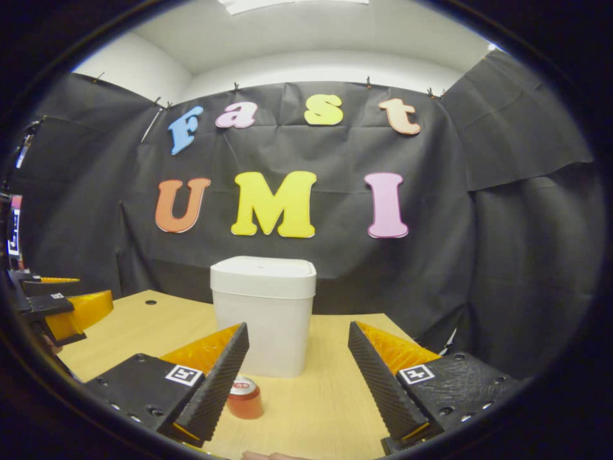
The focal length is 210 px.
(1) What is the depth value of the bin at pixel <266, 319>?
(A) 34.5 cm (B) 55.2 cm
Solution: (A) 34.5 cm
(2) Find the distance between the spot at <326, 136> and the camera.
(A) 85.3 cm (B) 17.7 cm (C) 38.9 cm (D) 8.1 cm
Solution: (A) 85.3 cm
(3) the depth at the spot at <239, 223>?
(A) 240.5 cm (B) 142.0 cm (C) 83.8 cm (D) 49.5 cm
Solution: (C) 83.8 cm
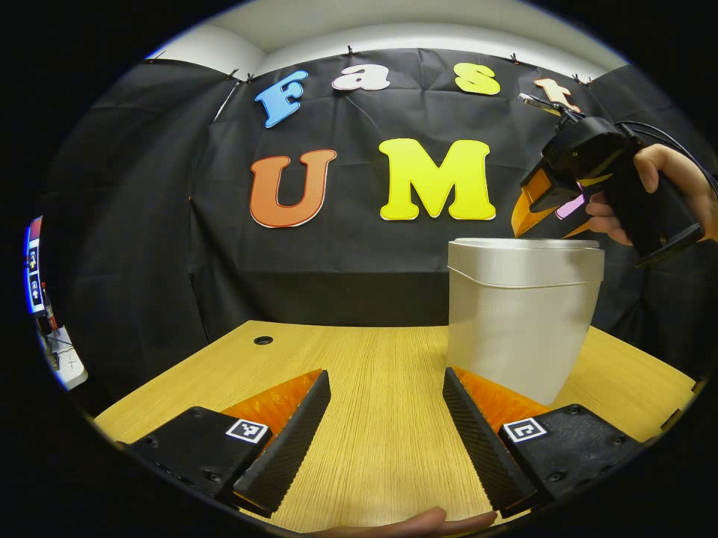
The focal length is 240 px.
(4) What is the depth value of the desk at pixel <379, 373>?
(A) 82.2 cm (B) 40.5 cm
Solution: (B) 40.5 cm
(5) Find the distance between the bin at pixel <517, 314> and the camera.
(A) 196.2 cm (B) 43.2 cm (C) 20.2 cm (D) 92.0 cm
Solution: (C) 20.2 cm
(6) the depth at the spot at <379, 317>?
(A) 38.6 cm (B) 22.2 cm (C) 67.2 cm
Solution: (C) 67.2 cm
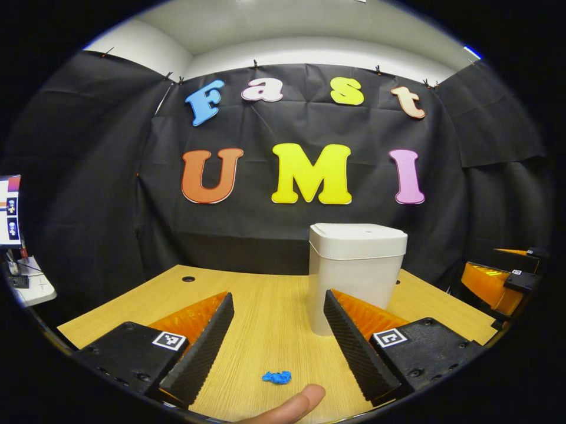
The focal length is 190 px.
(7) What is the depth value of the bin at pixel <356, 277>?
(A) 19.5 cm (B) 12.4 cm (C) 30.9 cm
Solution: (C) 30.9 cm
(8) Find the distance between the table at pixel <265, 330> and the camera.
(A) 53.3 cm (B) 80.0 cm (C) 35.6 cm
Solution: (C) 35.6 cm
(9) the depth at the spot at <261, 135>?
(A) 169.2 cm (B) 77.5 cm (C) 16.3 cm (D) 35.5 cm
Solution: (B) 77.5 cm
